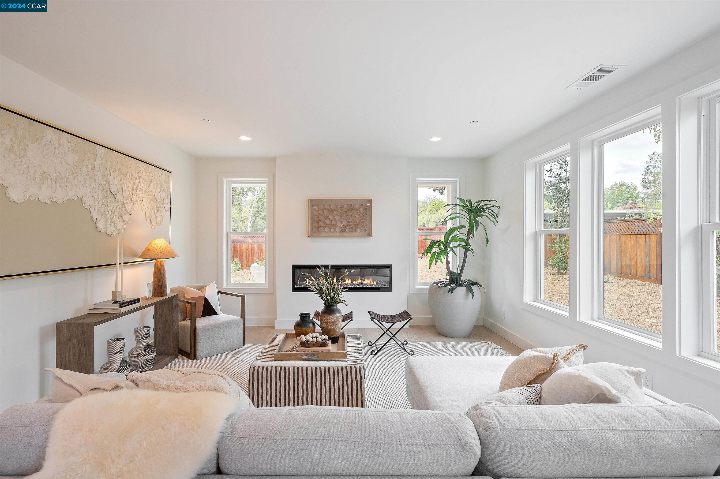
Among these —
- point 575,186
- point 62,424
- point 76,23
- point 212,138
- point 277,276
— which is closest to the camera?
point 62,424

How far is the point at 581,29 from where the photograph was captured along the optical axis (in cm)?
194

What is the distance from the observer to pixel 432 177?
523cm

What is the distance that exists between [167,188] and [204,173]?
3.05 feet

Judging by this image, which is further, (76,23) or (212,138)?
(212,138)

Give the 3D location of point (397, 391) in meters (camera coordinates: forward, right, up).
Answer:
(2.91, 0.32, -1.28)

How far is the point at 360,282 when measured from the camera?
16.6 feet

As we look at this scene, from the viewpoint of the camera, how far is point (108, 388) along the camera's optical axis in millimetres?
1103

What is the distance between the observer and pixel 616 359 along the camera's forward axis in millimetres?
2686

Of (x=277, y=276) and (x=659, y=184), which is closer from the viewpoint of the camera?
(x=659, y=184)

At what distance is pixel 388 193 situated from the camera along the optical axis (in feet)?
16.6

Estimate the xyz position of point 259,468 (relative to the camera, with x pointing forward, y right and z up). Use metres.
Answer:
(0.92, -0.27, -0.61)

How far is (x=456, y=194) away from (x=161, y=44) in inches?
165

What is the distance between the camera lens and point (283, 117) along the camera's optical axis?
3.39 meters

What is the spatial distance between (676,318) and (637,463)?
176 cm

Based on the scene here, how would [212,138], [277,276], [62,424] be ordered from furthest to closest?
[277,276] → [212,138] → [62,424]

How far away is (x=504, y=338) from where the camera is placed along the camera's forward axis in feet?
15.0

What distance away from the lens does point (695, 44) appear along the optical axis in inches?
81.9

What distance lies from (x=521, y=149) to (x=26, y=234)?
466cm

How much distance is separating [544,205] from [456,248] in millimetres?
1573

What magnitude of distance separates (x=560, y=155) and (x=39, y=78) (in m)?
4.52

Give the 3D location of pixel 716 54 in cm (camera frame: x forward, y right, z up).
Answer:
(197, 203, 106)
